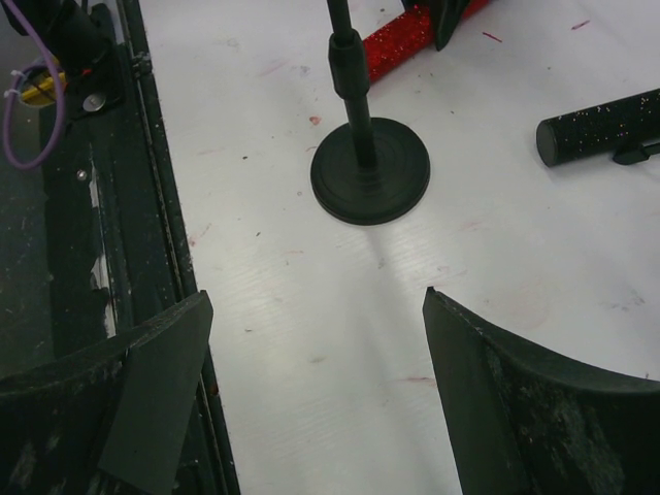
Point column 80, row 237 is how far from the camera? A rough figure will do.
41 cm
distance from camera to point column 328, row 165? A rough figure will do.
37 cm
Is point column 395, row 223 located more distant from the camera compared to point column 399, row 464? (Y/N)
Y
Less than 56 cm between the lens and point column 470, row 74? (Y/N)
Y
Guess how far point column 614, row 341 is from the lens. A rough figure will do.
29 cm
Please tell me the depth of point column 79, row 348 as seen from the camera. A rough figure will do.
36 cm
